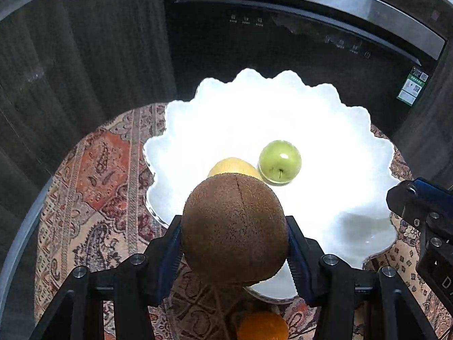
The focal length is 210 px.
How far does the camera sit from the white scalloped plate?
~265 millimeters
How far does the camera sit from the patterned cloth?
~253 millimeters
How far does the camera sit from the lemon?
~195 millimeters
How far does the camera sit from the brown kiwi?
~86 millimeters
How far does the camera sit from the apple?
~217 millimeters
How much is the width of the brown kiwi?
~50 millimeters
